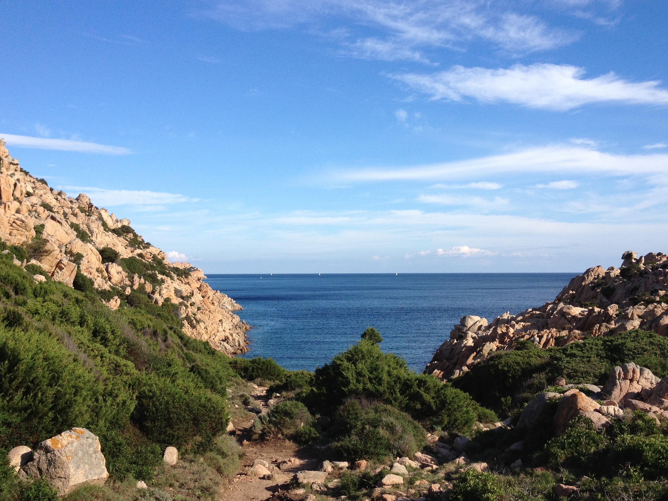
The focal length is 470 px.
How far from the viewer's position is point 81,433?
8359 millimetres

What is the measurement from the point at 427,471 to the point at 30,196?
38201mm

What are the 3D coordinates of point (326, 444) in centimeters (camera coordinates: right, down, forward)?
(-22, 620, 1504)

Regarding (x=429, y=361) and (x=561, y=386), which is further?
(x=429, y=361)

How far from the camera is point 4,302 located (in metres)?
15.5

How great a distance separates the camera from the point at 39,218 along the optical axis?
34056mm

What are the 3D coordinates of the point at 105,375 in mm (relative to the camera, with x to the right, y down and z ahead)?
(-5934, 3254, 12552)

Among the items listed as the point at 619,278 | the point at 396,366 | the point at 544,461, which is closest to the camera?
the point at 544,461

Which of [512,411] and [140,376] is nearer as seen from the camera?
[140,376]

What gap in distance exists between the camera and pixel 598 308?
34.1 metres

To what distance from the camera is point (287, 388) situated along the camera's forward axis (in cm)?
2647

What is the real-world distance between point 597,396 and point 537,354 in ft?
29.1

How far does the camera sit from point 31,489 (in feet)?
23.8

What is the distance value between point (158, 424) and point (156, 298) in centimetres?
3382

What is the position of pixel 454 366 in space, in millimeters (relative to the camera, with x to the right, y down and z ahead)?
(8642, 8328, 33406)

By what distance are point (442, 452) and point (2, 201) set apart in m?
31.5

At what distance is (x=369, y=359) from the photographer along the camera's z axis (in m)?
20.2

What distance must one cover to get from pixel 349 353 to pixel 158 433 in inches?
415

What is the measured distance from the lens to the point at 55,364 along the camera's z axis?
9.61 meters

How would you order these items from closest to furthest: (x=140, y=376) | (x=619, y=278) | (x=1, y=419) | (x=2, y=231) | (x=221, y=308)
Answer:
(x=1, y=419), (x=140, y=376), (x=2, y=231), (x=619, y=278), (x=221, y=308)

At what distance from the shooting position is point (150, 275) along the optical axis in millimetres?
47005

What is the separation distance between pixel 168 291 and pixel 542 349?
3451 centimetres

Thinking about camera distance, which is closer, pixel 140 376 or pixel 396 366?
pixel 140 376
